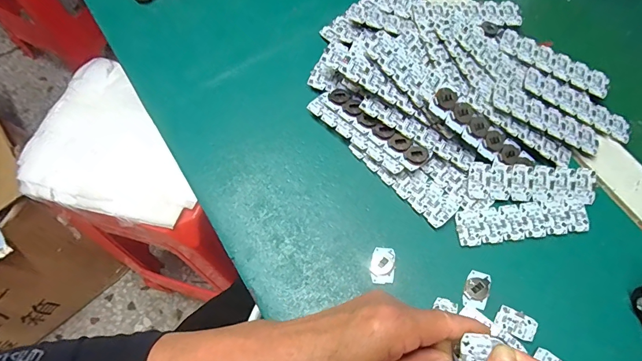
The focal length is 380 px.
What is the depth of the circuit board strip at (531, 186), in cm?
31.9
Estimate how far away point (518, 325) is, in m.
0.286
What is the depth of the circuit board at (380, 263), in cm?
30.4
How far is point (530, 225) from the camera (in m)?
0.312
